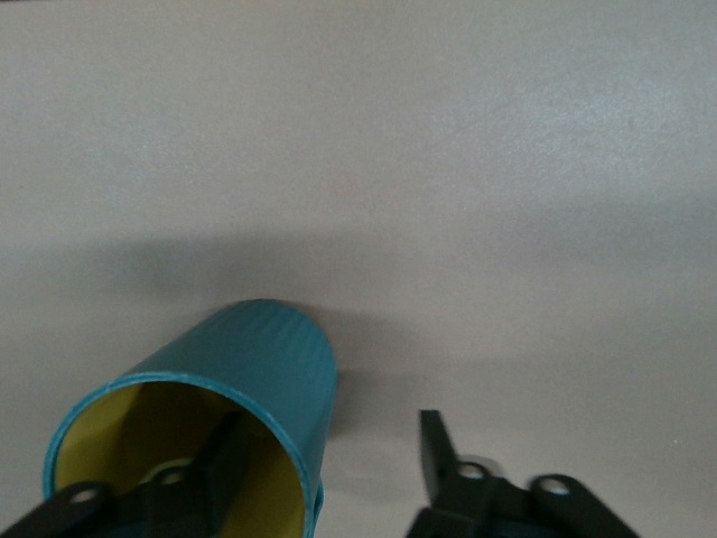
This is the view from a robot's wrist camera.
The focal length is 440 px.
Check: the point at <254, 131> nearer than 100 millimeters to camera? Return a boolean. false
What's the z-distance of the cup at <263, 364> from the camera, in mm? The cup at <263, 364> sits about 148 millimeters away.
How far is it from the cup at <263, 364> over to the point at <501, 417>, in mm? It's about 132 millimeters.
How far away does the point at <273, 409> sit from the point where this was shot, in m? 0.128 meters, roughly.
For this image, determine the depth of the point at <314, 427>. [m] Its depth is about 0.147 meters.
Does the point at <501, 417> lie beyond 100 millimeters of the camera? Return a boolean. true
